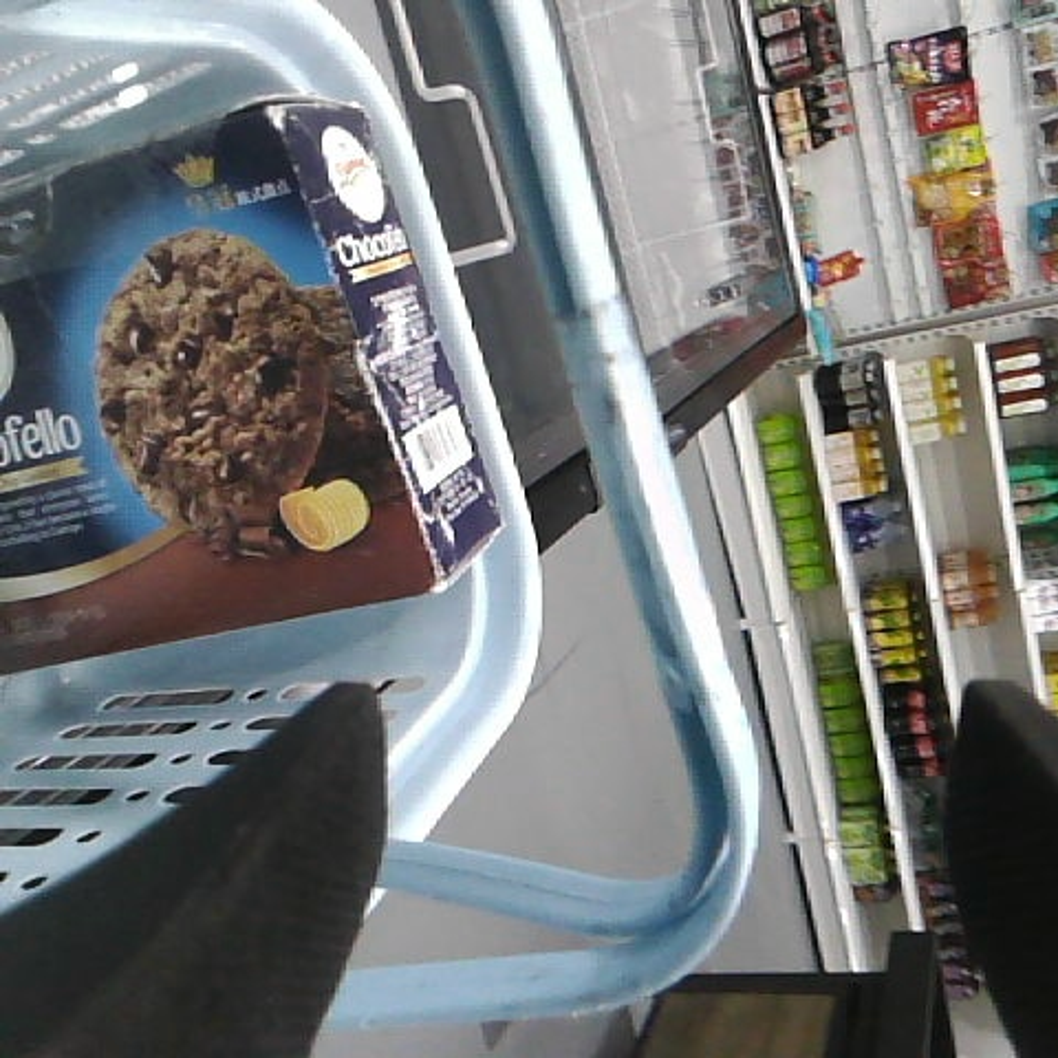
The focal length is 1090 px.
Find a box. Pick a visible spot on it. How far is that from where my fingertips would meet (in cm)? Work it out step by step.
Where the fingertips would meet: at (681, 753), depth ~ 12.0 cm
Box: at (236, 441), depth ~ 27.8 cm
Ahead = object depth - fingertip depth = 27.8 - 12.0 = 15.8 cm
Right of the fingertips ~ -11.3 cm
Down from the fingertips ~ -4.0 cm
Distance = sqrt(ahead**2 + right**2 + down**2) = sqrt(15.8**2 + (-11.3)**2 + (-4.0)**2) = 19.8 cm
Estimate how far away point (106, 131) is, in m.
0.29
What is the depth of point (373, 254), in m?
0.27
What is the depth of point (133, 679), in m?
0.34
